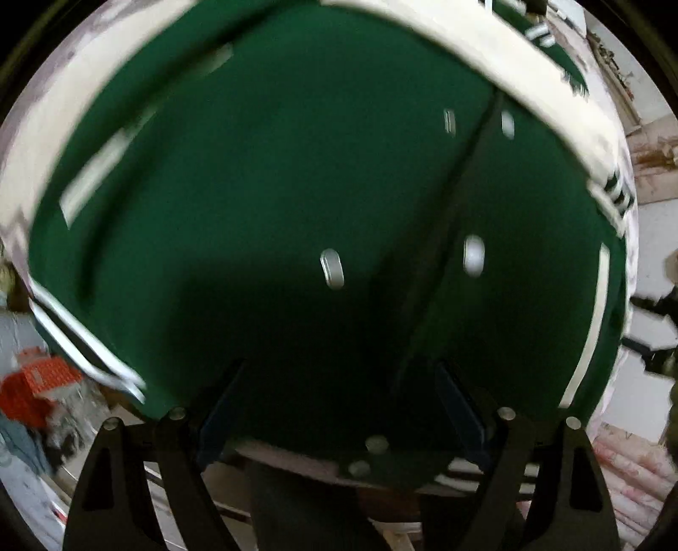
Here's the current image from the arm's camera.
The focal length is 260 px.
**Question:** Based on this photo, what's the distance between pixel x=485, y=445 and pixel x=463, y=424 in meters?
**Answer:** 0.016 m

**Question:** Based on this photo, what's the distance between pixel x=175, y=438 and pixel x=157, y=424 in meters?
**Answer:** 0.012 m

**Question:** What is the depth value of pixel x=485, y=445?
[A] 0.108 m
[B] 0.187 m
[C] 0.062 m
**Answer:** [C]

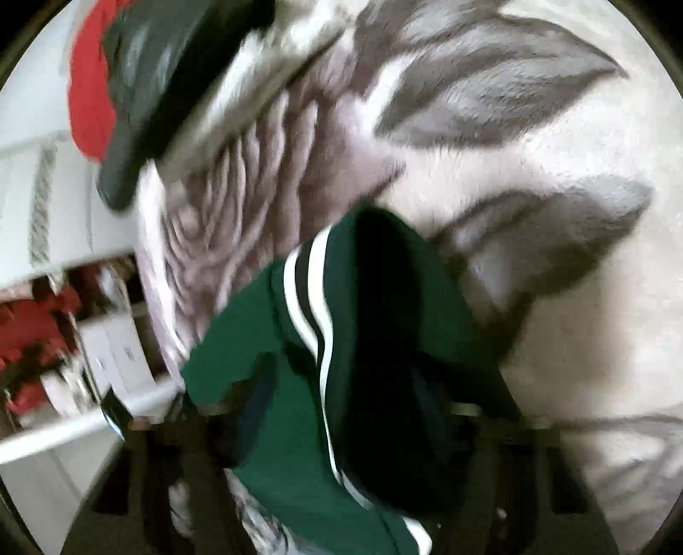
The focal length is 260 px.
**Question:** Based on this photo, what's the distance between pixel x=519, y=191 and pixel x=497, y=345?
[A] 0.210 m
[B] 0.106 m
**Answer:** [B]

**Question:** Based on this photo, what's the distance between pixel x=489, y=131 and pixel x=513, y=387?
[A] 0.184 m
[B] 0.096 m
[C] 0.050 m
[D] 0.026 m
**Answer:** [A]

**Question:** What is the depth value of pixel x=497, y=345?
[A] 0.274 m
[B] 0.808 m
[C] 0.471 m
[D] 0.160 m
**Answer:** [D]

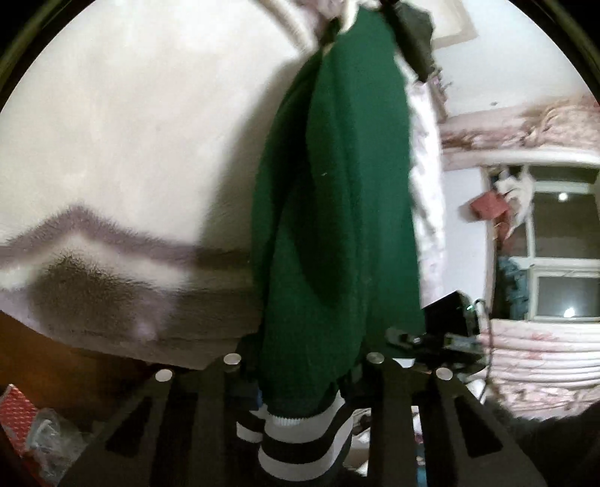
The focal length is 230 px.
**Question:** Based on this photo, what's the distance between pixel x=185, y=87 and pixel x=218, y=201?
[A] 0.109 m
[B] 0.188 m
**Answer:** [A]

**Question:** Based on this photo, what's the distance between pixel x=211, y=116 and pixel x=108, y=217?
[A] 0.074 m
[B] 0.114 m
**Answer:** [B]

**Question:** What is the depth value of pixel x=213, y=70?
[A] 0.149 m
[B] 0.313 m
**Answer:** [A]

